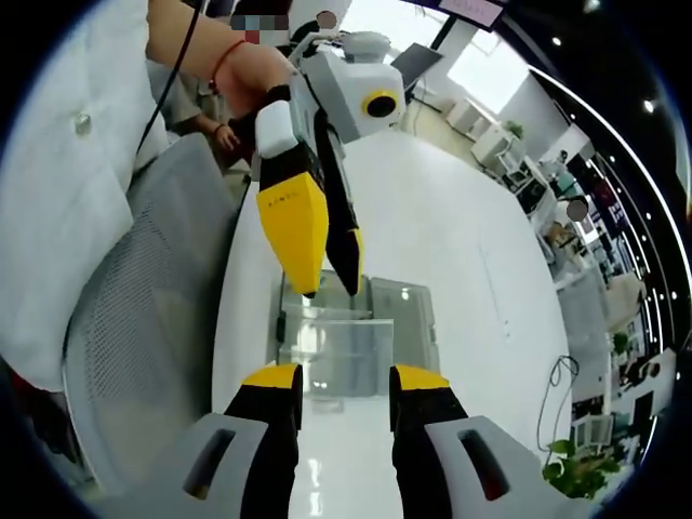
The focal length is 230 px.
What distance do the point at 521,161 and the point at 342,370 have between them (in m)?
3.62

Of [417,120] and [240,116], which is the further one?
[417,120]

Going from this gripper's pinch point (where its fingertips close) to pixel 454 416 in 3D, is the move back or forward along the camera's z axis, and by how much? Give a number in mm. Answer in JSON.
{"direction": "back", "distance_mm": 66}

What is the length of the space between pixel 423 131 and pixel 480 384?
337.0 cm

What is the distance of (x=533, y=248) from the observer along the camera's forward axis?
0.76 meters

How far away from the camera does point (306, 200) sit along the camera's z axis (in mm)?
85

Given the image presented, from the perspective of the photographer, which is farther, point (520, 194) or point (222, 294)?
point (520, 194)

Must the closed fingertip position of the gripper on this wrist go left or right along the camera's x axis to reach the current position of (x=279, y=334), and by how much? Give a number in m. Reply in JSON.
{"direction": "left", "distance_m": 0.079}

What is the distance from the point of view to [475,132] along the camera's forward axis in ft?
11.49

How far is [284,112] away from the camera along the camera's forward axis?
0.08 meters

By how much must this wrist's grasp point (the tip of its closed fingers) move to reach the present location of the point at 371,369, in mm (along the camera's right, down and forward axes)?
(26, 66, 134)

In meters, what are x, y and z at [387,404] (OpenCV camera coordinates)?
(0.058, 0.198, 0.278)

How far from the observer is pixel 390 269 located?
1.284 ft

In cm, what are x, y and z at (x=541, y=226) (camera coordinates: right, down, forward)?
(159.8, -31.9, 136.6)

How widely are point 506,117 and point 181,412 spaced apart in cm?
608.8

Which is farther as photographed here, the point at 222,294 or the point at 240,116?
the point at 222,294

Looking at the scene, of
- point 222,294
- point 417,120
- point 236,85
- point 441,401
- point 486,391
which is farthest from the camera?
point 417,120

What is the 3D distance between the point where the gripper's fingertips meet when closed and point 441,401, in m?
0.07

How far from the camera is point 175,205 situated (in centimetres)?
20.5

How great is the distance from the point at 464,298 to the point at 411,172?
366 millimetres

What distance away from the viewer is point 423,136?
266.6 centimetres

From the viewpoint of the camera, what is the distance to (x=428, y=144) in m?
0.75

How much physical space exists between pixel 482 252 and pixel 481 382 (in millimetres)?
338

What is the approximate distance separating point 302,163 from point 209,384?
0.923 feet

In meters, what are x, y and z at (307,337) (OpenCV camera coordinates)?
(-0.051, 0.094, 0.285)

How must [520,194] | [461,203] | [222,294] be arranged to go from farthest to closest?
1. [520,194]
2. [461,203]
3. [222,294]

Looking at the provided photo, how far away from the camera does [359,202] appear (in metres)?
0.44
